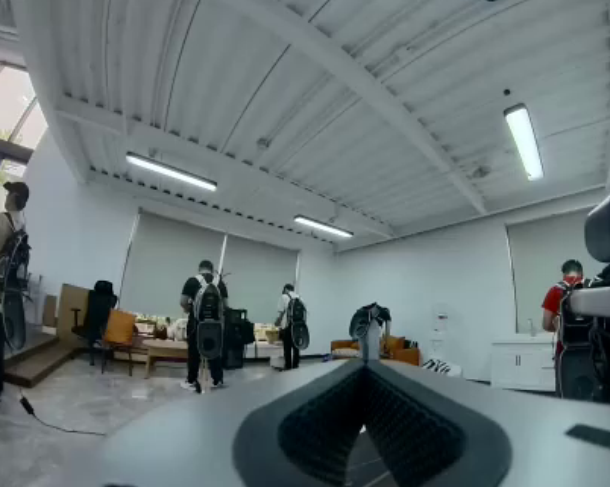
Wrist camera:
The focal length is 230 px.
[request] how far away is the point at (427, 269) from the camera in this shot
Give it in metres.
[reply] 3.66
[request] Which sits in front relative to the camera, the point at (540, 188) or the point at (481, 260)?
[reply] point at (540, 188)
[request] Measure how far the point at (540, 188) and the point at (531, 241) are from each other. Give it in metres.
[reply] 0.82
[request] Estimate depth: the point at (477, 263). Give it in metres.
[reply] 2.95
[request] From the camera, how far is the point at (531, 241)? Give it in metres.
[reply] 2.35
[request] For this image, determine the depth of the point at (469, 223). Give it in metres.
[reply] 3.19
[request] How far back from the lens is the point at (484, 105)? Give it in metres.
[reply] 1.41
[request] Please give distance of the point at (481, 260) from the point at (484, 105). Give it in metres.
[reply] 2.48
